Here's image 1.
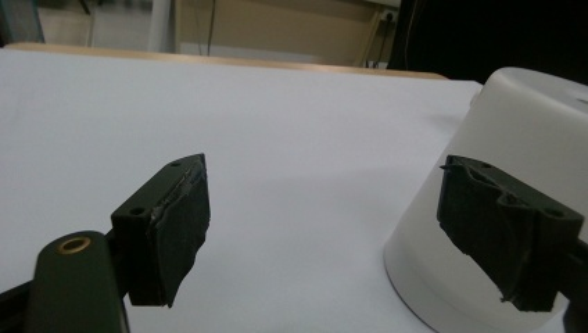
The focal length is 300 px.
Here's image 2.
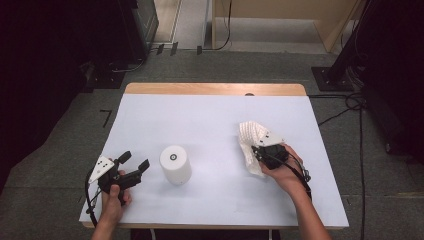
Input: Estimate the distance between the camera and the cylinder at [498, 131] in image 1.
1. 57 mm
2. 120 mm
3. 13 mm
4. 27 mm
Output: 2. 120 mm
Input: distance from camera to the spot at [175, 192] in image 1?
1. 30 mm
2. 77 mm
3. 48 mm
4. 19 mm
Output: 2. 77 mm
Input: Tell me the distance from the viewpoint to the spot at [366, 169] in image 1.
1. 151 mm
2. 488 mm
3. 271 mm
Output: 3. 271 mm
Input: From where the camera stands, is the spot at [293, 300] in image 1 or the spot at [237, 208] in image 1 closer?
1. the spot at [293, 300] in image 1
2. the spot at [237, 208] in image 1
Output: 1. the spot at [293, 300] in image 1
